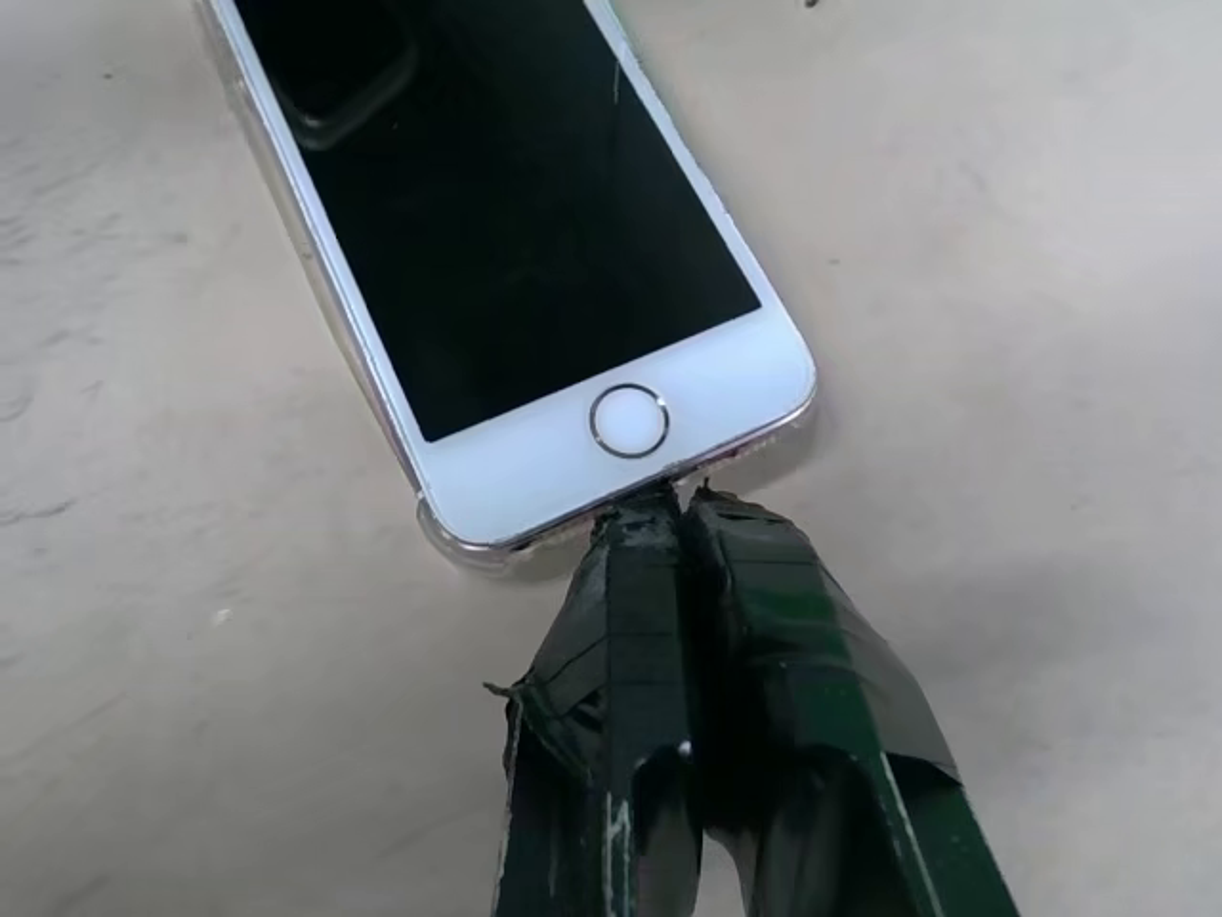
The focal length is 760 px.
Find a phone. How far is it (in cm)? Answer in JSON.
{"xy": [562, 325], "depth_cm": 10.7}
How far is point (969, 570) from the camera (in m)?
0.111
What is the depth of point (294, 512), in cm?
10.6
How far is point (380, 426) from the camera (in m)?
0.106
